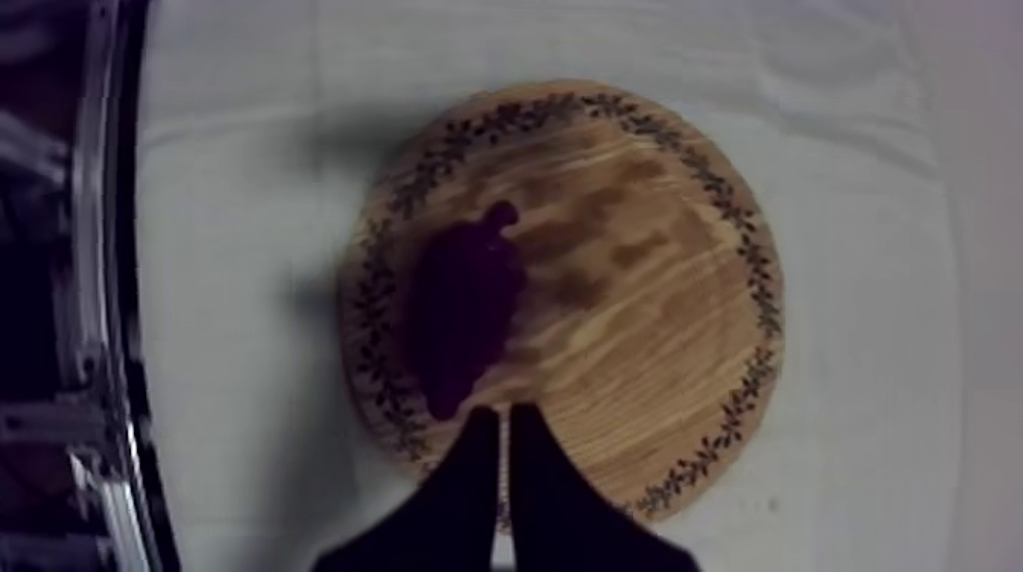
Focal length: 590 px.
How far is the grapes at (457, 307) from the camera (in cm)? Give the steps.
True size ≈ 6.3 cm
Opposite edges: (405, 293), (511, 322)
Apparent size = sqrt((511 - 405)^2 + (322 - 293)^2) = 110 px
Distance = focal length * true size / apparent size = 590 * 6.3 / 110 = 33.8 cm
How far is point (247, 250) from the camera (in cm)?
33.9
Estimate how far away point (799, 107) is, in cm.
42.1
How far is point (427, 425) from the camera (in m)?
0.350
